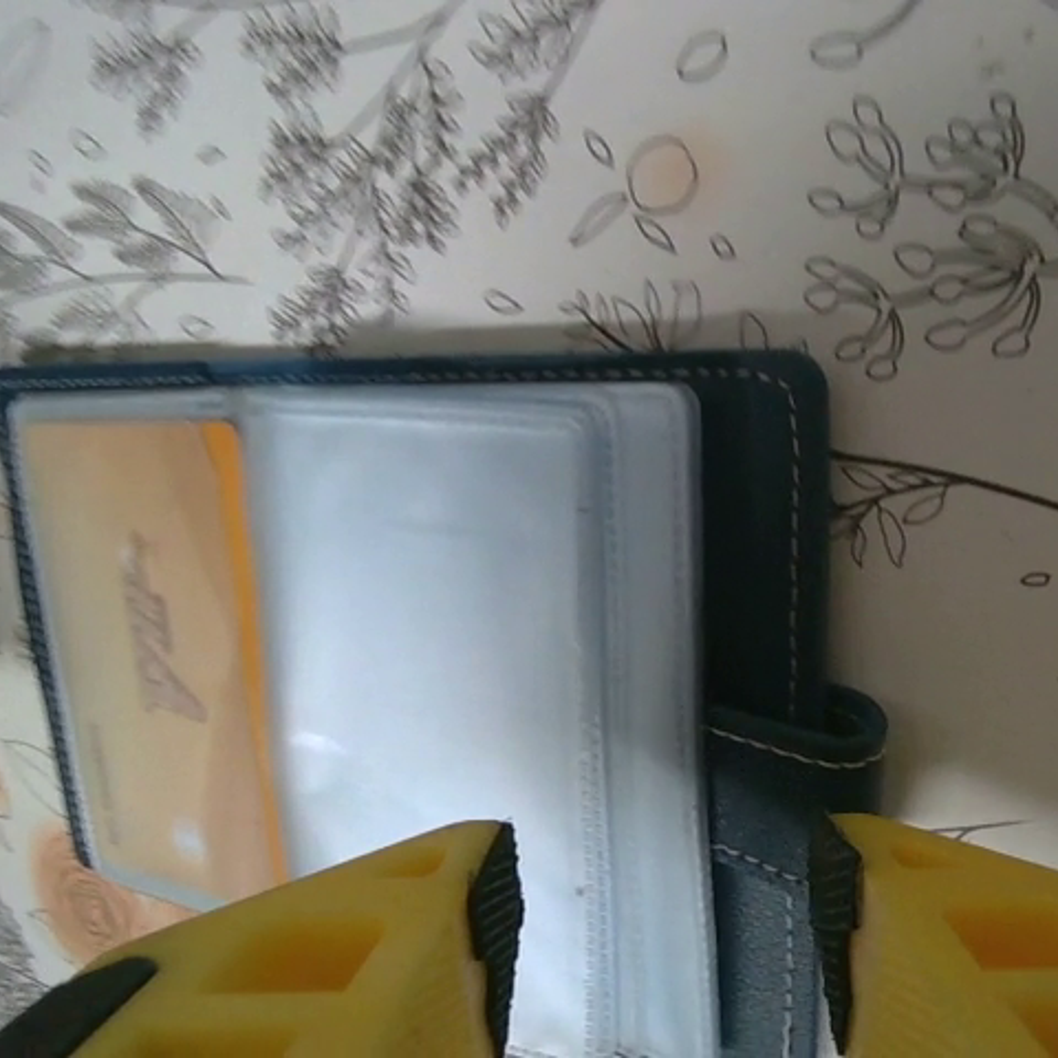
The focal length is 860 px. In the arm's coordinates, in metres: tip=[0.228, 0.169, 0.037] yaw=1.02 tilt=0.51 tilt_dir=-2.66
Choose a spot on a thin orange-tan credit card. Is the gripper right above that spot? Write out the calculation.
Thin orange-tan credit card: pixel (135, 505)
Spot straight below the gripper: (720, 790)
Error right in the image ≈ -0.106 m
Error up in the image ≈ 0.031 m
Image right, in the arm's axes = (cos(yaw), sin(yaw)) = (cos(1.02), sin(1.02)) = (0.523, 0.852)
Image up, in the arm's axes = (-sin(yaw), cos(yaw)) = (-0.852, 0.523)
Move = error right × image right + error up × image up = -0.106 × (0.523, 0.852) + 0.031 × (-0.852, 0.523) = (-0.082, -0.074) m
New position = tip + move = (0.228, 0.169) + (-0.082, -0.074) = (0.146, 0.095) m
Length of the move = √((-0.082)² + (-0.074)²) = 0.110 m
Lined up (within 0.02 m)? 0.110 ≥ 0.02, so no
